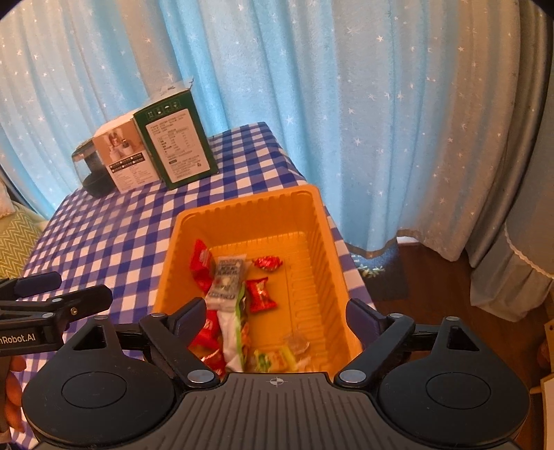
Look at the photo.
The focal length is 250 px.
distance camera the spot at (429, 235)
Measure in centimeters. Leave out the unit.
112.6
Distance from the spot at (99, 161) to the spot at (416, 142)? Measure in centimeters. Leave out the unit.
105.1
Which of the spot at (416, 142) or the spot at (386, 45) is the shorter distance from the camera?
spot at (386, 45)
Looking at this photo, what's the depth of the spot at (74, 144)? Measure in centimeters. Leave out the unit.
82.4
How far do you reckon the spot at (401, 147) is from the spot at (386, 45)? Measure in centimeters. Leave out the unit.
37.1
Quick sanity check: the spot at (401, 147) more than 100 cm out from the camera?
No
